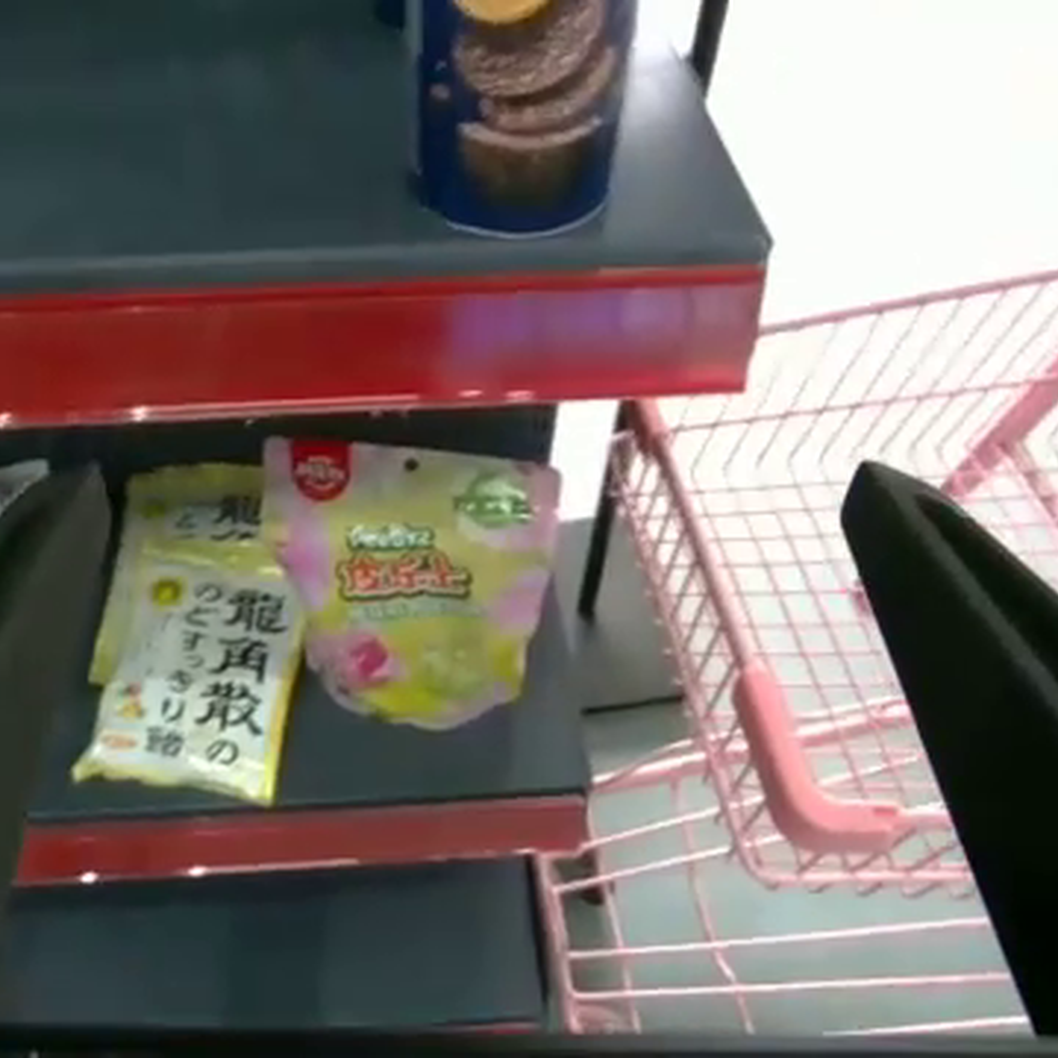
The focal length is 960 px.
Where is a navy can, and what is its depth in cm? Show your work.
Pixel: (521, 60)
Endpoints: (415, 117), (618, 117)
Span in pixels = 618 − 415 = 203 px
Real span ≈ 5.8 cm
Distance from the camera = focal length × real span / span in pixels = 960 × 5.8 / 203 = 27.4 cm
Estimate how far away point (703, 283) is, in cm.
29.0
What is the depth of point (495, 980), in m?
0.93
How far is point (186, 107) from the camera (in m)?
0.35
